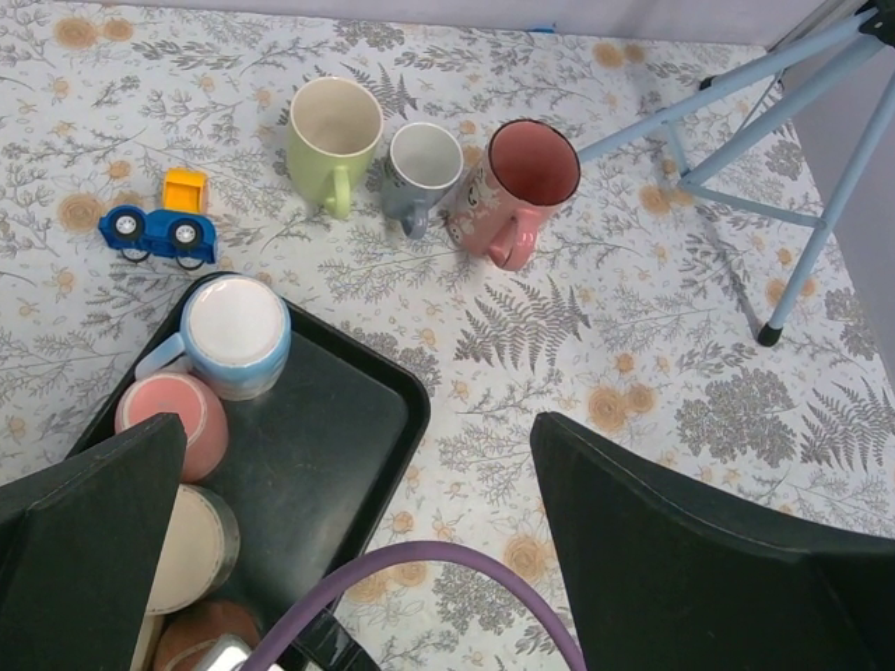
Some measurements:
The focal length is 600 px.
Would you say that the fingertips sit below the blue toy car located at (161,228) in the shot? Yes.
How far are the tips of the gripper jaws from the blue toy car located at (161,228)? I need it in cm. 40.5 cm.
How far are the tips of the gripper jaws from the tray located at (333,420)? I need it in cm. 39.2 cm.
